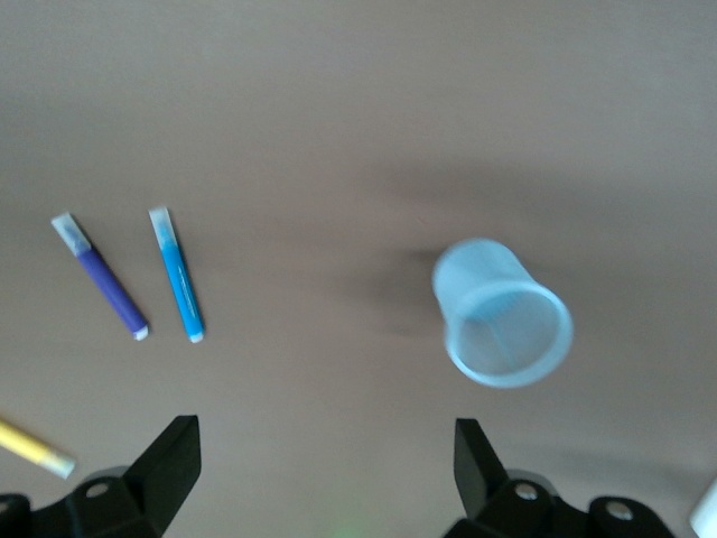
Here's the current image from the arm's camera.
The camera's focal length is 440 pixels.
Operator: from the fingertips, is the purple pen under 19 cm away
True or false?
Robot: False
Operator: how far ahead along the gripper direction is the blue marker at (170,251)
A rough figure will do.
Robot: 23 cm
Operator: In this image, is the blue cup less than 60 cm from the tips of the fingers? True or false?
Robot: True
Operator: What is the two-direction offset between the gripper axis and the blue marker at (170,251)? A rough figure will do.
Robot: Left by 16 cm, then up by 5 cm
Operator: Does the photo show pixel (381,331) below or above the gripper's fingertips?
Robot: Above
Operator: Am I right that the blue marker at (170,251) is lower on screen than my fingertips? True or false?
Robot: False
